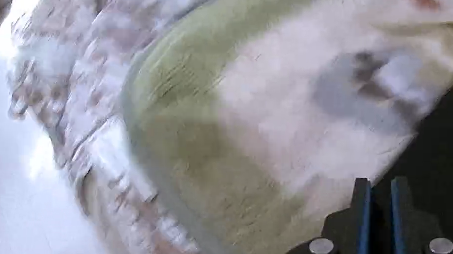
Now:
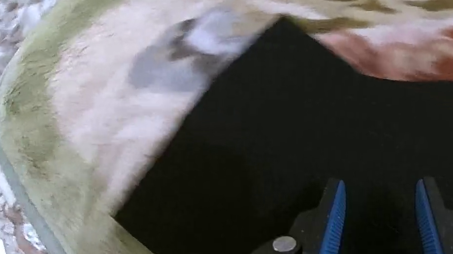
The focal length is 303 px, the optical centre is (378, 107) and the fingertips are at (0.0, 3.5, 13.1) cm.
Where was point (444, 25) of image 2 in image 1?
out of view
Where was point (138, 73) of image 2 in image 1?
[326, 98]
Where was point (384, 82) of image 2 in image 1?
out of view
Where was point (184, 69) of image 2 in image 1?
[384, 111]
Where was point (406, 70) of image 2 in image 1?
out of view
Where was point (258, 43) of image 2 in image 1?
[444, 101]
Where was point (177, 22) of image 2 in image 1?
[353, 50]
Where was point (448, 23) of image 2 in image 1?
out of view
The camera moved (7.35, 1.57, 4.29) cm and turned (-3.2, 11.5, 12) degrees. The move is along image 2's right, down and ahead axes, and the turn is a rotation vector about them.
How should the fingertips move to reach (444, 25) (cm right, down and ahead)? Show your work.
Match in image 1: out of view, so can't triangulate
Depth by eye: about 29.4 cm
Right of the camera: about 6.7 cm
Down from the camera: about -8.3 cm
Offset = (right, down, depth) - fingertips = (6.7, -8.3, 29.4) - (0.0, 3.5, 13.1) = (6.7, -11.8, 16.3) cm
Between the fingers? no
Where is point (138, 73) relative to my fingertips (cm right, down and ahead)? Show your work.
Match in image 1: (326, 98)
Lens distortion: too large to triangulate
Depth by eye: about 14.2 cm
Right of the camera: about -14.7 cm
Down from the camera: about -2.1 cm
Offset = (right, down, depth) - fingertips = (-14.7, -2.1, 14.2) - (0.0, 3.5, 13.1) = (-14.7, -5.6, 1.1) cm
Between the fingers? no
